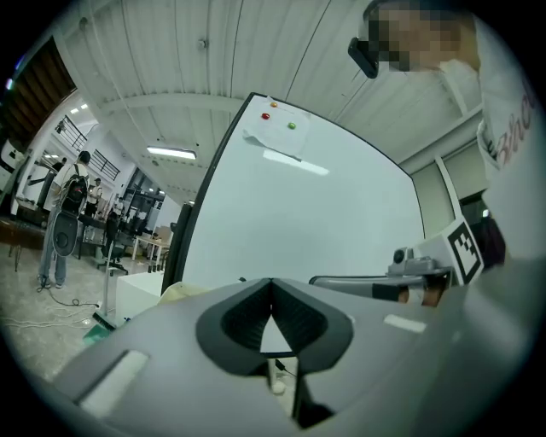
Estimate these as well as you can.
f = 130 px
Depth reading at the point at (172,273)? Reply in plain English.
From the viewpoint of this photo, the point at (172,273) is 8.4 inches away.
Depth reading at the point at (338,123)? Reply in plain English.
From the viewpoint of this photo, the point at (338,123) is 54.5 inches away.
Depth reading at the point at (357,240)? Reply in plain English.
From the viewpoint of this photo, the point at (357,240) is 13.4 inches away.
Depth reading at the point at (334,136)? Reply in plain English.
From the viewpoint of this photo, the point at (334,136) is 17.9 inches away.
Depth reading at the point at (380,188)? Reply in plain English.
From the viewpoint of this photo, the point at (380,188) is 17.5 inches away.
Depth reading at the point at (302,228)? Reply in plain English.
From the viewpoint of this photo, the point at (302,228) is 12.2 inches away.
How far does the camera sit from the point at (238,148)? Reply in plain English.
Judging by eye, the point at (238,148) is 12.9 inches from the camera.
